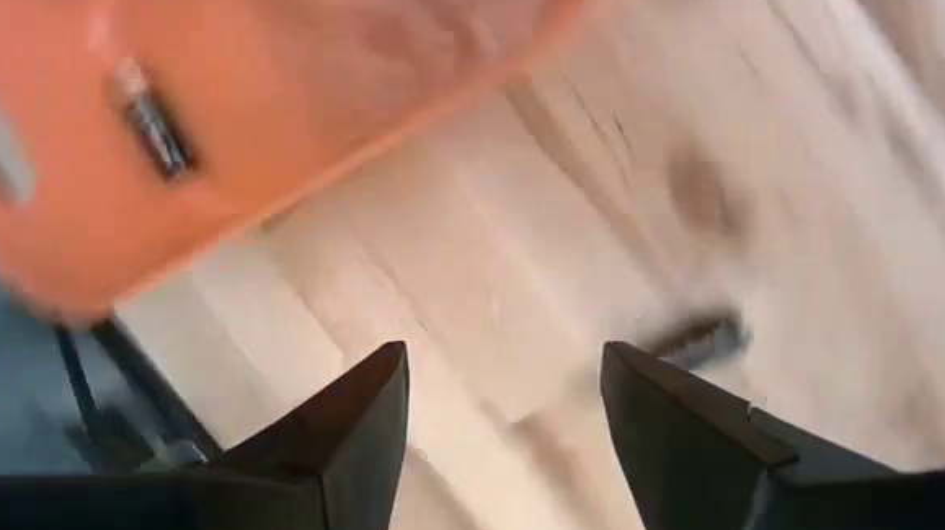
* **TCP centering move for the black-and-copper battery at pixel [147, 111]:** 14 cm left, 4 cm up.
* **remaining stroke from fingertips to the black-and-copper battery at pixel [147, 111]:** 13 cm.
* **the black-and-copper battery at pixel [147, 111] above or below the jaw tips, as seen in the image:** Above.
